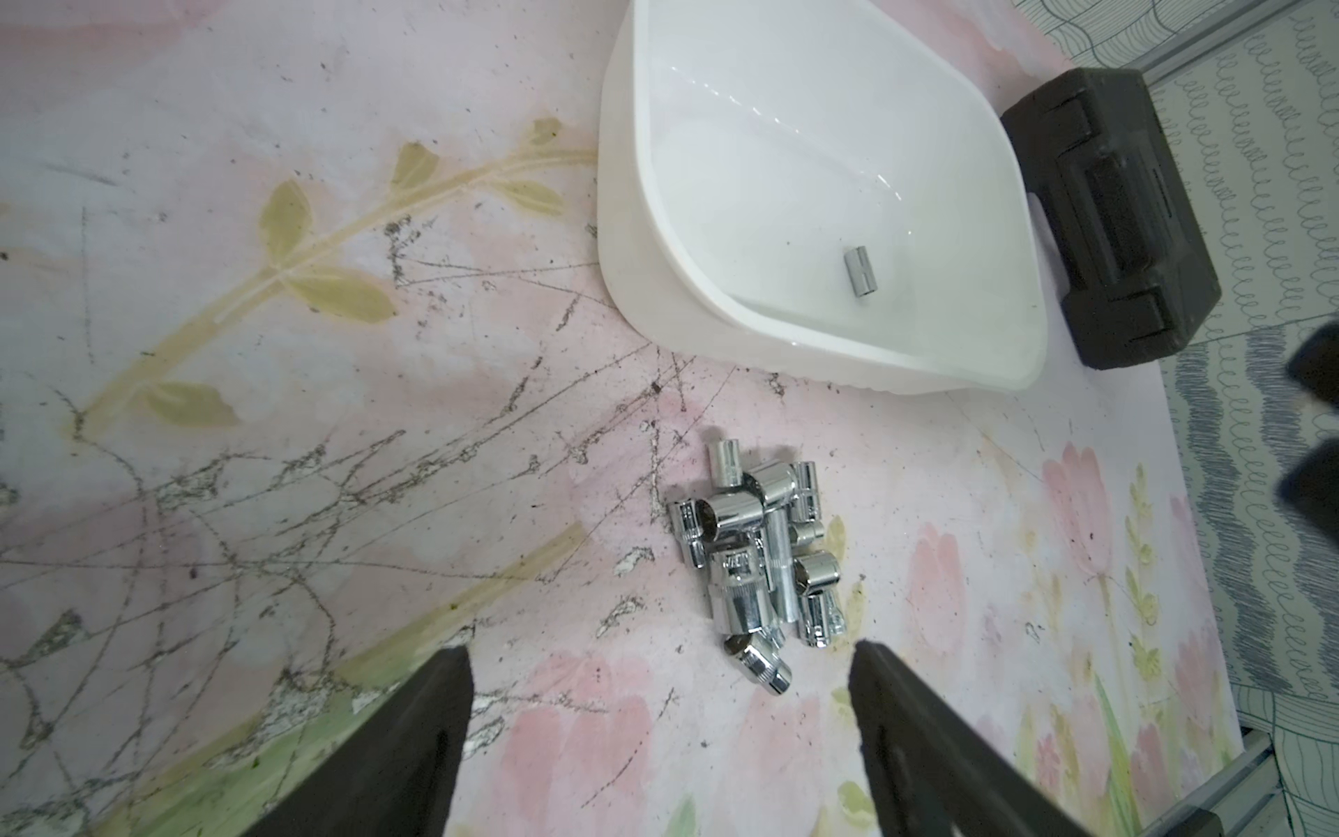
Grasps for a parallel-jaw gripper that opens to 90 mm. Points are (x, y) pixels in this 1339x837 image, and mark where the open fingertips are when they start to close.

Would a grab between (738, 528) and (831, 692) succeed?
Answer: No

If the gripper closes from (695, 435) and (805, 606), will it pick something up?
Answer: No

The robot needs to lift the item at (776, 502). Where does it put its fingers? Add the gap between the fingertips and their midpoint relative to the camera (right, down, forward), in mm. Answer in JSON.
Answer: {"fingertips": [[716, 658], [835, 545]], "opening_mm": 81, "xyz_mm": [53, 78, 207]}

